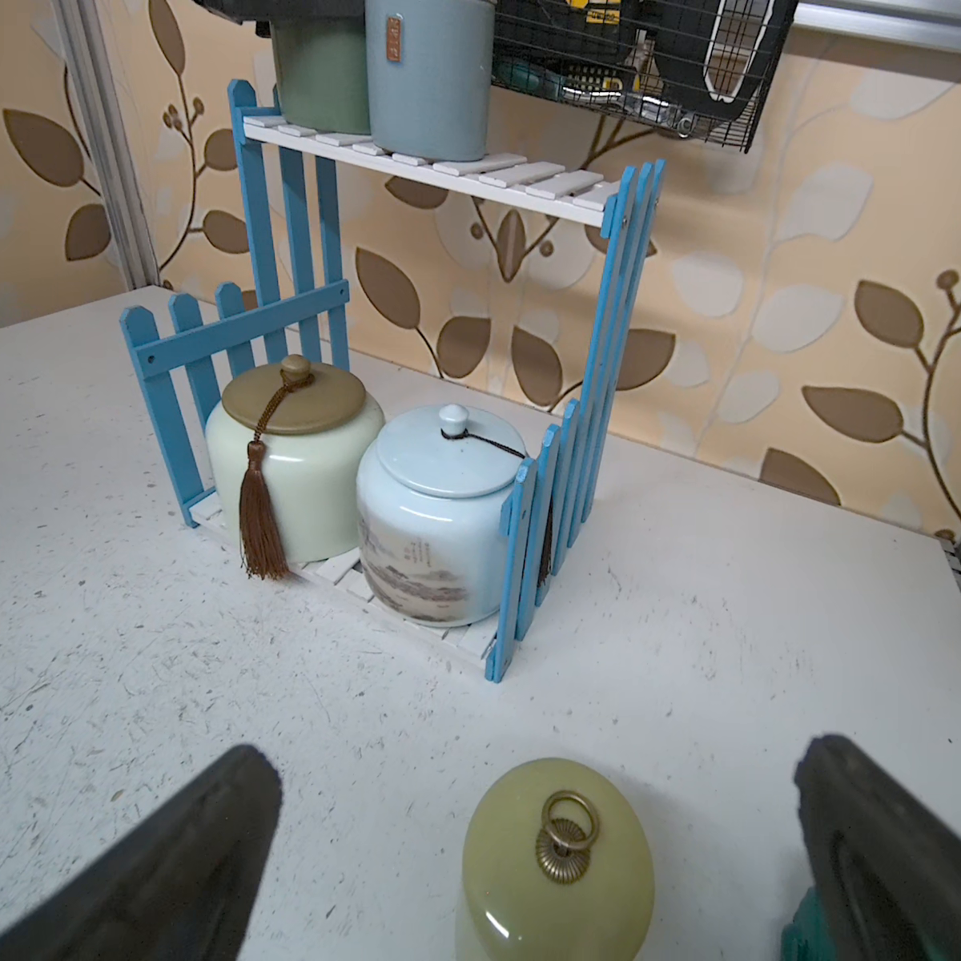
**Say whether I should move up or down, in my camera's view, to point at the light blue canister.**
up

**Tell me whether the light blue canister sits left of the fingers.**
yes

**Estimate the distance between the fingertips and the tassel located at (x=257, y=515).**
around 32.9 centimeters

